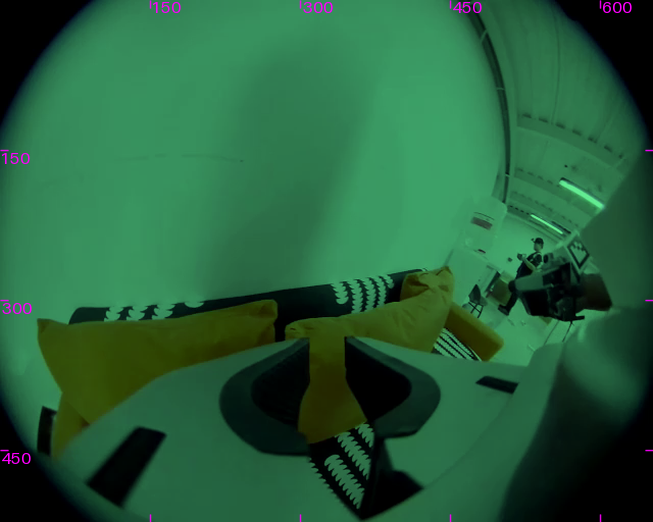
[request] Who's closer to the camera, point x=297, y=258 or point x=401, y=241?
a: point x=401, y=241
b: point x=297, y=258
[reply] b
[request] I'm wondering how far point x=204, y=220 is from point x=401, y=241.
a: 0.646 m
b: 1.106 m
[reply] a
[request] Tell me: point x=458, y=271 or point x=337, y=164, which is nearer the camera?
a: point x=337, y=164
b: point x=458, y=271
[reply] a
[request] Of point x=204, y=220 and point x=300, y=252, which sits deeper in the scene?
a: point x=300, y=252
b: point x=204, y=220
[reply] a
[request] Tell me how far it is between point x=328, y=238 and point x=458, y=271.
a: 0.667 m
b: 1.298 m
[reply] b
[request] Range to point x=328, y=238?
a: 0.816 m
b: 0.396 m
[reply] b
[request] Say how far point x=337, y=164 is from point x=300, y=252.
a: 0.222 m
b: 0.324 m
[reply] a
